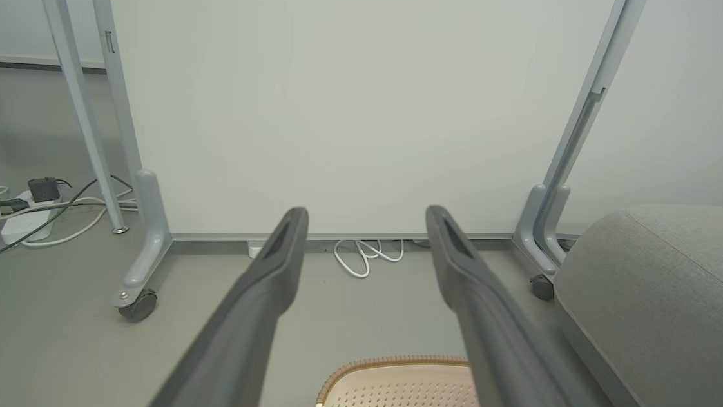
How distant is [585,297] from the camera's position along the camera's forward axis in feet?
1.853

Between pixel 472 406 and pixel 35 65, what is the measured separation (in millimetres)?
1766

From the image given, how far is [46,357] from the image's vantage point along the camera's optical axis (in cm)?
56.6

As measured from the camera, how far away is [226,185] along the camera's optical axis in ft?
2.361

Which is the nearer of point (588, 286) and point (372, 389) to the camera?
point (372, 389)

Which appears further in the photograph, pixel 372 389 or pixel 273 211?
pixel 273 211

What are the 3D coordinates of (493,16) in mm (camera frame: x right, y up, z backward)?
(262, 372, -594)

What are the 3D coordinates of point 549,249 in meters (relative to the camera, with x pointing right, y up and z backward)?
(0.541, -0.134, -0.874)

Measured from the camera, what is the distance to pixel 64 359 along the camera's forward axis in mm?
567

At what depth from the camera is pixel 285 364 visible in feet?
1.972

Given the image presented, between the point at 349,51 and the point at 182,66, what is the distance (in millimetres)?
314

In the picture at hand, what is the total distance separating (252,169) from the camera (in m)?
0.708

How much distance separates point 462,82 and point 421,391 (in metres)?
0.588

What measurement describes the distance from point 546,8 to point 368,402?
2.598ft

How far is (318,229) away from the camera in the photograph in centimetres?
80.9

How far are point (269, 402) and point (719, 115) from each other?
128.9cm

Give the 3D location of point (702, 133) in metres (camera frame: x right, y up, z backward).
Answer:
(0.948, 0.194, -0.783)

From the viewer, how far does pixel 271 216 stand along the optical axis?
2.542 feet

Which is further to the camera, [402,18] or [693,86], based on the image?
[693,86]

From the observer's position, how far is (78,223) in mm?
894

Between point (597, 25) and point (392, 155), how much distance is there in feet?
1.707

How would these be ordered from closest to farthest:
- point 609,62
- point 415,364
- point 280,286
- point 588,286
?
1. point 280,286
2. point 415,364
3. point 588,286
4. point 609,62

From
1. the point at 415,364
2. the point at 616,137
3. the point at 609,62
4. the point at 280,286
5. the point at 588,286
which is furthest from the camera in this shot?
the point at 616,137
